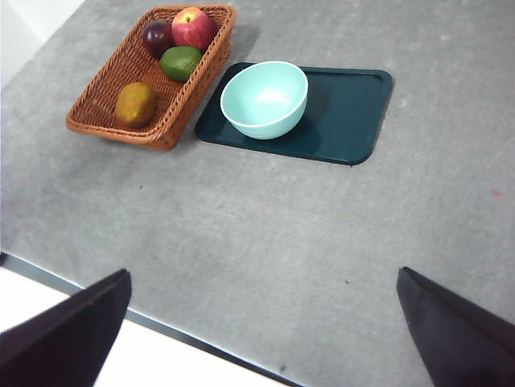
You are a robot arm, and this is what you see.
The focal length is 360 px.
**Question:** Hey, could you tell me where the golden fruit sits relative to the gripper camera? Give me x, y, z in inches, with the axes defined as x forward, y right, z down.
**Answer:** [21.6, -7.6, -5.2]

**Question:** In the camera's frame, with x forward, y right, z down, what is the (x, y, z) position of the red apple in inches?
**Answer:** [22.8, -4.4, -10.4]

